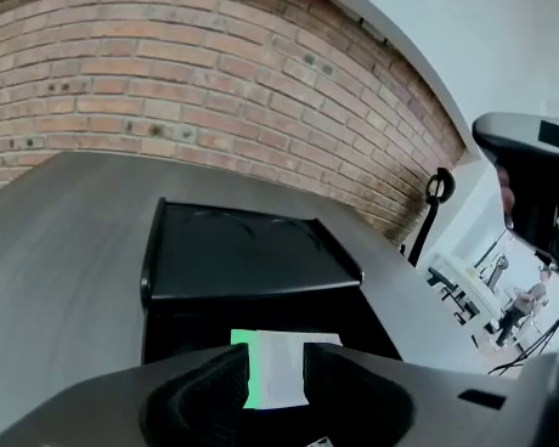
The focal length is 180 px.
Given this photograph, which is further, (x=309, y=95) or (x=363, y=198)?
(x=363, y=198)

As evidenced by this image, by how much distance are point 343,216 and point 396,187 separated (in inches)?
18.68

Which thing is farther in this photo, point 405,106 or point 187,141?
point 405,106

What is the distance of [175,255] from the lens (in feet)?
0.49

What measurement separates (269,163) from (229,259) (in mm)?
540

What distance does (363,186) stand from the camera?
822 millimetres

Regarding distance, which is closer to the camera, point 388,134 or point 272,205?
point 272,205

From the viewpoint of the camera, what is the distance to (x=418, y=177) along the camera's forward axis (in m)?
0.89

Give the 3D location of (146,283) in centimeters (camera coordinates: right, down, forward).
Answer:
(-9.0, 3.8, 10.2)

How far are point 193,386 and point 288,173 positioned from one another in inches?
27.31

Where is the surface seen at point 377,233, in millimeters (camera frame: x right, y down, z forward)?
(379, 32, 662)

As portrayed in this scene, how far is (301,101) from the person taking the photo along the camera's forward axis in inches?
22.20

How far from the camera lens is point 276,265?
0.615 ft

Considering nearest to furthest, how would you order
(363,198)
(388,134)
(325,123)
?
(325,123) < (388,134) < (363,198)

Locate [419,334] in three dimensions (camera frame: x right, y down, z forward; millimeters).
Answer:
(276, 205, 262)

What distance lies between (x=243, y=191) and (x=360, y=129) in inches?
20.69

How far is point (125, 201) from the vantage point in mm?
294

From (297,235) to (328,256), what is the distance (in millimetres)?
54

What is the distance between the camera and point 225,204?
0.41 meters

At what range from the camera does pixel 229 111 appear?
52.1cm

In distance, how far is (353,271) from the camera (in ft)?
0.73

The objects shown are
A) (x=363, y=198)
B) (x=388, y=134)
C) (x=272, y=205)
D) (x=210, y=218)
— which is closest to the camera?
(x=210, y=218)

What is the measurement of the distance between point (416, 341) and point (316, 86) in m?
0.74
